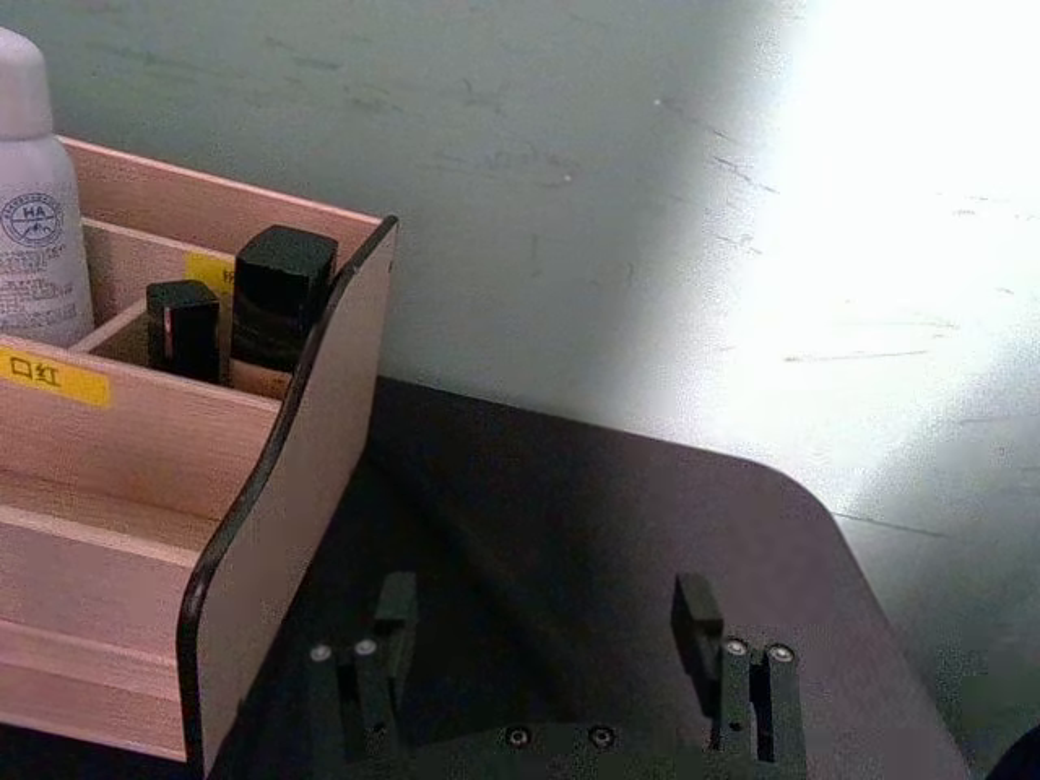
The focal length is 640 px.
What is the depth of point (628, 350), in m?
0.437
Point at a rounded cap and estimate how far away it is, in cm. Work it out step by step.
Location: (26, 117)
Endpoints: (26, 39), (26, 138)
Size in the image = 138 − 39 = 99 px
Actual size ≈ 2.9 cm
Depth = focal length × actual size / size in the image = 640 × 2.9 / 99 = 18.7 cm
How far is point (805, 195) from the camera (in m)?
0.379
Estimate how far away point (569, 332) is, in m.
0.432
